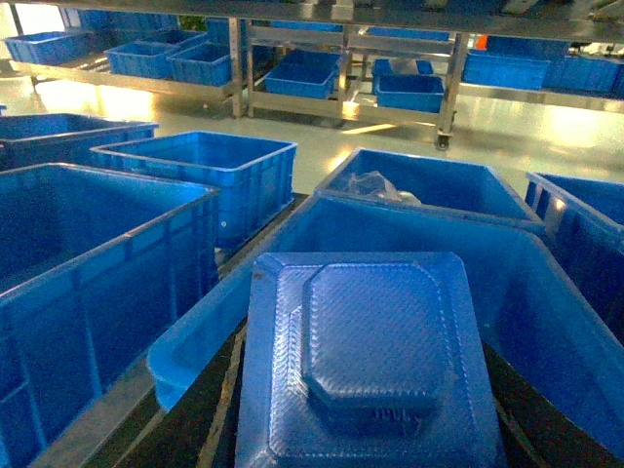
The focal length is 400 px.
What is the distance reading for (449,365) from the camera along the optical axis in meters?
0.065

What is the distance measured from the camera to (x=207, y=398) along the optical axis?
0.066 meters

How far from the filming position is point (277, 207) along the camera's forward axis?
1.005 m

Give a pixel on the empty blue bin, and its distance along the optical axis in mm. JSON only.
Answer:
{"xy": [551, 303], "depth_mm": 417}

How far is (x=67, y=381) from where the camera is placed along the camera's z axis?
35.7cm

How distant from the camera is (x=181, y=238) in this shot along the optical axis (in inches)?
20.33

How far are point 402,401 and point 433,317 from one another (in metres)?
0.015

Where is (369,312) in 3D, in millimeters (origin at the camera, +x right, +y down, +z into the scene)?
(8, 12, 68)

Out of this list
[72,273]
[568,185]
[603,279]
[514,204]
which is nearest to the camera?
[72,273]

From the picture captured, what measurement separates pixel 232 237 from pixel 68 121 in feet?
2.816

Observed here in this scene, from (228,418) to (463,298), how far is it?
4.5 cm

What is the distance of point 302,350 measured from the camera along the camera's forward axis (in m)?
0.065

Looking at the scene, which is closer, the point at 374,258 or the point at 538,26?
the point at 374,258

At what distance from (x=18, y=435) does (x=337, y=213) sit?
45.0 centimetres

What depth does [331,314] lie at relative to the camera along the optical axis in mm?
68

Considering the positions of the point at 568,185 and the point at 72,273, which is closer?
the point at 72,273

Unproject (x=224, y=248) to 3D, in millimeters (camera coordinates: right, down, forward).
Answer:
(-186, 9, 764)

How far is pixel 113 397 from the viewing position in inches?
15.71
